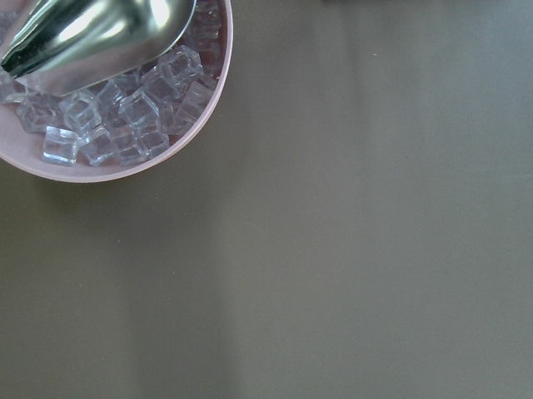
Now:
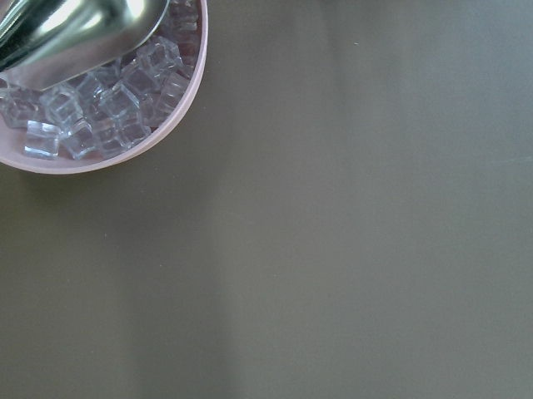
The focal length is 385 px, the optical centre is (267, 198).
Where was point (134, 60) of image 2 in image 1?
[155, 67]
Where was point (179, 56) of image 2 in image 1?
[200, 65]
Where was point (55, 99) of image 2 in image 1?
[74, 105]
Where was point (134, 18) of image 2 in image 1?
[159, 26]
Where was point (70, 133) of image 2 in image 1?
[88, 139]
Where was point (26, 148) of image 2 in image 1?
[44, 154]
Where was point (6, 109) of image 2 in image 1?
[23, 113]
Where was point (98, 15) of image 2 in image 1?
[121, 22]
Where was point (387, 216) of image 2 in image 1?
[403, 228]
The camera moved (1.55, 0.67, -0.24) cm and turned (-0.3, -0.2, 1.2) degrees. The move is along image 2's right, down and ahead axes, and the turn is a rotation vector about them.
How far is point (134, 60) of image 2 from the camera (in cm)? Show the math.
Match in image 1: (155, 67)
Lens distortion: small
Corrected for the turn = (155, 67) rotated by (0.3, 0.2, -1.2) degrees = (154, 67)
Disparity in x = 154 - 134 = 20 px
Pixels from centre = 154 - 267 = -113 px
Depth = (focal length * move right - pixels from centre * move ahead) / disparity = (385 * 1.55 - (-113) * (-0.24)) / 20 = (596.75 - 27.12) / 20 = 569.63 / 20 = 28.5 cm
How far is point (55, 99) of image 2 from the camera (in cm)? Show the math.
Match in image 1: (74, 105)
Lens distortion: small
Corrected for the turn = (74, 105) rotated by (0.3, 0.2, -1.2) degrees = (74, 107)
Disparity in x = 74 - 55 = 19 px
Pixels from centre = 74 - 267 = -193 px
Depth = (focal length * move right - pixels from centre * move ahead) / disparity = (385 * 1.55 - (-193) * (-0.24)) / 19 = (596.75 - 46.32) / 19 = 550.43 / 19 = 29.0 cm
